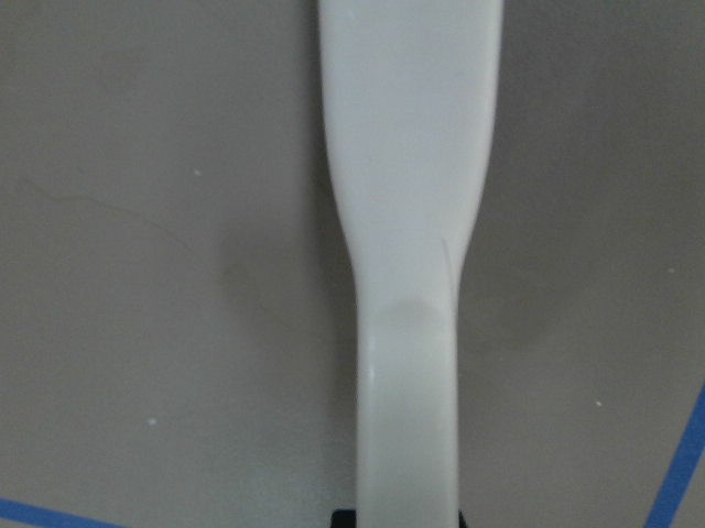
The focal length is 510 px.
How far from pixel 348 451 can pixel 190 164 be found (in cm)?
12.8

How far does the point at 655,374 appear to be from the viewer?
0.192 m

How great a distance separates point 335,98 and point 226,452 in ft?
0.488

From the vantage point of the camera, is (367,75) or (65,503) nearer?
(367,75)

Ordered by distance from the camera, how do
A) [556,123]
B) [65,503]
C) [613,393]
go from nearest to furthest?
[556,123]
[613,393]
[65,503]

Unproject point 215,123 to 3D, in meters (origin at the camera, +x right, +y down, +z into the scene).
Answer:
(-0.049, -0.049, 0.179)

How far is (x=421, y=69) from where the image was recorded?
14.2 centimetres

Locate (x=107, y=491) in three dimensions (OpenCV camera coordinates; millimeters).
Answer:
(-106, 98, 218)

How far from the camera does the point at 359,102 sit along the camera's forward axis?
0.144 m

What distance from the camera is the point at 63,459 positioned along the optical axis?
0.215 meters

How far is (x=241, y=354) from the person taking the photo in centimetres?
19.9

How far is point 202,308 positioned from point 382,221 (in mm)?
89

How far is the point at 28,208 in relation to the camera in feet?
0.623

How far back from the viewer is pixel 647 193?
0.177 meters

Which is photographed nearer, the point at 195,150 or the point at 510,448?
the point at 195,150

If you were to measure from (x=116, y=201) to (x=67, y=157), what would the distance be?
23 millimetres

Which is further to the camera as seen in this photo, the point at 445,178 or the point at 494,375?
the point at 494,375

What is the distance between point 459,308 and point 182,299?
4.15 inches

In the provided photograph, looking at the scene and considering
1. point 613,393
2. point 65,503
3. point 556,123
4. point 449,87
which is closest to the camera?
point 449,87

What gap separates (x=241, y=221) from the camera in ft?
0.613

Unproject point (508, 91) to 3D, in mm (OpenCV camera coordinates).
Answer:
(52, -58, 172)

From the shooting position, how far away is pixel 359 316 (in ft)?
0.476

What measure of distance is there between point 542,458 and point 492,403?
3.2 cm
